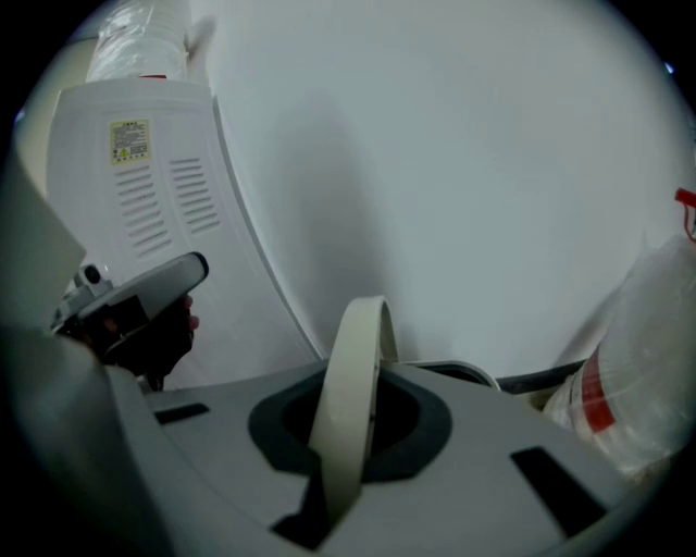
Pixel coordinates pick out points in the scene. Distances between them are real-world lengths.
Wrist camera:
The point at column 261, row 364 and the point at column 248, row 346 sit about 4.9 cm from each other.
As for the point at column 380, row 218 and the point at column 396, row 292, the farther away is the point at column 396, row 292.
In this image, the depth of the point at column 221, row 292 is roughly 21.8 cm.
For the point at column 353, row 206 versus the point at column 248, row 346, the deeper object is the point at column 248, row 346.
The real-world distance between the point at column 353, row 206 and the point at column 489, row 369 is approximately 40.1 cm.
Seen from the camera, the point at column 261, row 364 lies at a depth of 27.1 cm.
